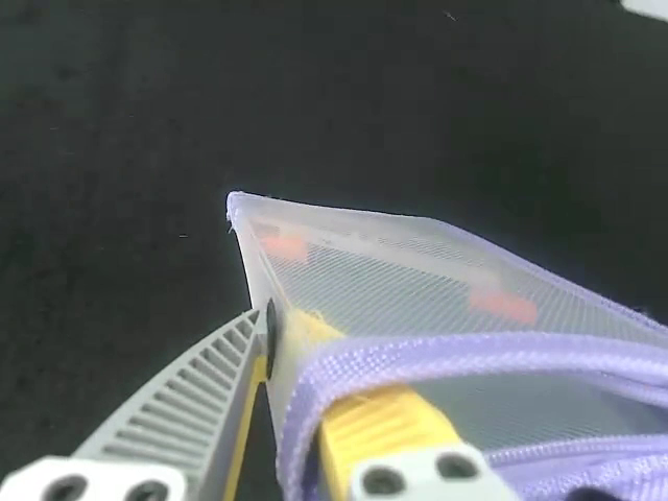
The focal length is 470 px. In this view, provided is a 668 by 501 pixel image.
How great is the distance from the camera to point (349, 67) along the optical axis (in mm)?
307

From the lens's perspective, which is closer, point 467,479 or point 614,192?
point 467,479

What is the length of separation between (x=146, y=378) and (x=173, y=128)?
5.83 inches

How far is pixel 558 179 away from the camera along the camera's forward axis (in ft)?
1.06

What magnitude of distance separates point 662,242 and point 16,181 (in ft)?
1.36

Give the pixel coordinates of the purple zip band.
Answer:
[469, 356]

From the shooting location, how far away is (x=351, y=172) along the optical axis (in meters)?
0.30

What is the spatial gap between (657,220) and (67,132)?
1.274 feet

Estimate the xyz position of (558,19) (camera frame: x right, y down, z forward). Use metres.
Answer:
(0.165, -0.156, 0.331)

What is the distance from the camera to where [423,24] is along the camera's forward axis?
0.32m

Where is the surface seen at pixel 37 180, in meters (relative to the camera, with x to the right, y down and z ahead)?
(-0.165, -0.037, 0.275)

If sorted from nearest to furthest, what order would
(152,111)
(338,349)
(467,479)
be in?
(467,479) < (338,349) < (152,111)

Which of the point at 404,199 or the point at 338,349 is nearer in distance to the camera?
the point at 338,349

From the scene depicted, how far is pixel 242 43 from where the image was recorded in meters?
0.30

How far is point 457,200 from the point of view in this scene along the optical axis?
1.018 feet

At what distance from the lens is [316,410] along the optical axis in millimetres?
93

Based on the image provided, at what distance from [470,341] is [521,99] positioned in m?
0.27

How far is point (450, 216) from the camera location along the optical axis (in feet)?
1.01
